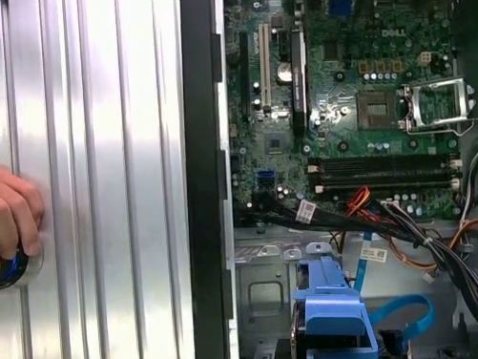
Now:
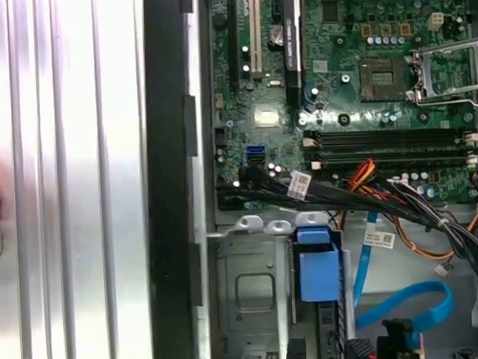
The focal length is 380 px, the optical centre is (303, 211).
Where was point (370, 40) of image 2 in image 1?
[366, 76]
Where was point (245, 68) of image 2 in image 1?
[256, 101]
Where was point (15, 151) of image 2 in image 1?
[52, 170]
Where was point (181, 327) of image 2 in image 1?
[217, 336]
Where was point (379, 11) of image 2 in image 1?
[374, 50]
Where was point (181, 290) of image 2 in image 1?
[217, 307]
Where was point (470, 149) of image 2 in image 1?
[454, 173]
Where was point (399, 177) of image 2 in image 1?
[391, 198]
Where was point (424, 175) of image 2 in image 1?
[413, 196]
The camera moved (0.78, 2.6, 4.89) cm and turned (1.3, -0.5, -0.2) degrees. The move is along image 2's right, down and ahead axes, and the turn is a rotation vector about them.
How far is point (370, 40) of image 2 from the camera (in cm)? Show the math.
Same point in image 1: (366, 76)
Lens distortion: small
Corrected for the turn = (366, 76) rotated by (-1.3, 0.5, 0.2) degrees = (369, 86)
Parallax in y = 86 − 40 = 46 px
Pixels from centre = 86 − 211 = -125 px
Depth = (focal length × move down − pixels from centre × move ahead) / parallax = (380 × 2.6 − (-125) × 4.89) / 46 = (988 − (-611.25)) / 46 = 1599.25 / 46 = 34.8 cm
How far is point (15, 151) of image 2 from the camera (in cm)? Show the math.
Same point in image 1: (52, 170)
Lens distortion: small
Corrected for the turn = (52, 170) rotated by (-1.3, 0.5, 0.2) degrees = (57, 178)
Parallax in x = 57 − 15 = 42 px
Pixels from centre = 57 − 303 = -246 px
Depth = (focal length × move right − pixels from centre × move ahead) / parallax = (380 × 0.78 − (-246) × 4.89) / 42 = (296.4 − (-1202.94)) / 42 = 1499.34 / 42 = 35.7 cm
